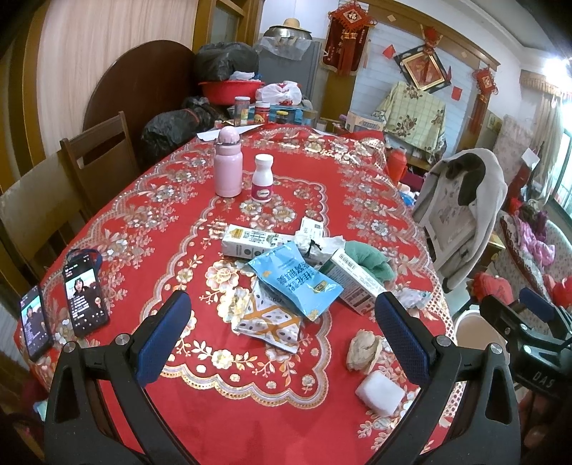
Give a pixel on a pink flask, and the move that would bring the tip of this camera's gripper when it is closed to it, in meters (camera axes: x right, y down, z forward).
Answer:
(228, 163), offset (-0.120, -0.191, 0.328)

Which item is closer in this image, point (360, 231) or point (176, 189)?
point (360, 231)

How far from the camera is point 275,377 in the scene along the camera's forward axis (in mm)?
233

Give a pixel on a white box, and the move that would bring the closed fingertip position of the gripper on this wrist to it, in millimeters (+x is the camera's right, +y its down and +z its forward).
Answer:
[354, 286], offset (102, 40, 166)

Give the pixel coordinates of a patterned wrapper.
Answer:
[268, 320]

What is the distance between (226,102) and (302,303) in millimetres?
1396

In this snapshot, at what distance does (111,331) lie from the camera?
22.9cm

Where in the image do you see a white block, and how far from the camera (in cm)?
[379,392], 19.6 cm

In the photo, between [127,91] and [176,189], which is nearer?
[176,189]

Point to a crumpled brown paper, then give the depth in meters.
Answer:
[361,354], 0.229 meters

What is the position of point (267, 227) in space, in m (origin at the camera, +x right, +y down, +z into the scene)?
(-0.031, -0.013, 0.449)

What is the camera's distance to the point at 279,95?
46.17 inches

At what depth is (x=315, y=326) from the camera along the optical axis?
0.971 ft

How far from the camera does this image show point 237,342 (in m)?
0.264

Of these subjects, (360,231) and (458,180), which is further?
(458,180)

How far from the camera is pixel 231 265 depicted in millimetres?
363

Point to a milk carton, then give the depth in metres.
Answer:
[250,245], 0.353 metres

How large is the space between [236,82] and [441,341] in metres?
1.466

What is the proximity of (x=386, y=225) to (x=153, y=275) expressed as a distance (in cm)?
52.6

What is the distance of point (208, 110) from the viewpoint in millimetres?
1145

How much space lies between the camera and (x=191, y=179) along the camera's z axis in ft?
1.876

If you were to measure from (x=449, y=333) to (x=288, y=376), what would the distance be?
0.302 m

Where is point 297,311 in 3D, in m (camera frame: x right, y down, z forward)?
(0.020, 0.105, 0.286)
